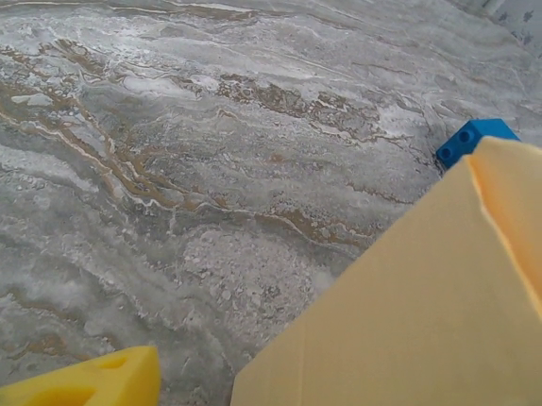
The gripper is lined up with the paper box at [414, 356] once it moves 2.4 centimeters to the right and 3.1 centimeters up.
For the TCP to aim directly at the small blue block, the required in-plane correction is 14.1 centimeters to the right and 1.8 centimeters up.
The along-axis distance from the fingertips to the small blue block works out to 17.6 centimeters.
